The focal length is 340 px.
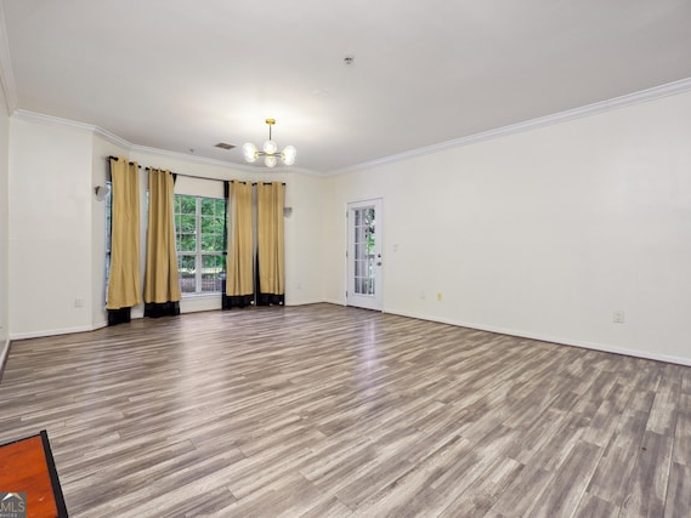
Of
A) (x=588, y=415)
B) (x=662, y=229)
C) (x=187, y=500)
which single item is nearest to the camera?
(x=187, y=500)

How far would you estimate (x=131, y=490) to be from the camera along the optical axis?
1.65 meters

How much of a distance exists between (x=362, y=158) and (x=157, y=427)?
5.39m

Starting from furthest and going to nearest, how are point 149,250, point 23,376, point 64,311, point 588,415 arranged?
point 149,250 > point 64,311 > point 23,376 > point 588,415

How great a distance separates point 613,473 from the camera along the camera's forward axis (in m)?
1.88

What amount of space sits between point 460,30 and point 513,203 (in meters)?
2.75

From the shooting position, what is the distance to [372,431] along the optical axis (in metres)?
2.25

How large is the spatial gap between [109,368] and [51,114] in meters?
3.38

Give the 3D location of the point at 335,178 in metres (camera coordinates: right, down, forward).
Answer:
(-0.22, -1.77, 7.62)

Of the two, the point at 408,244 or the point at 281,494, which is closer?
the point at 281,494

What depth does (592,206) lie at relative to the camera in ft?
13.7

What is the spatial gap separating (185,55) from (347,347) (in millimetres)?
3396

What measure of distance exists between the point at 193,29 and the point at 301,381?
3.02 metres

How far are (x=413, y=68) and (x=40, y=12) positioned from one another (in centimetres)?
297

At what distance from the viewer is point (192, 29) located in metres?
2.66

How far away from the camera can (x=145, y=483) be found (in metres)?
1.70

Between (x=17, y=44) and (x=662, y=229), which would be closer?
(x=17, y=44)

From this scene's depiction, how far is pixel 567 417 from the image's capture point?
8.10 ft

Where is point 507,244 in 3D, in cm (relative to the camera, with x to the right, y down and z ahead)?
(226, -21, 489)

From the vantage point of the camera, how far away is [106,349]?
12.9 ft

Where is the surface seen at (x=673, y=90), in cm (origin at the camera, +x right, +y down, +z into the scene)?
(336, -173, 362)

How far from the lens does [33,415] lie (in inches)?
93.5

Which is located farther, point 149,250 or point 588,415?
point 149,250
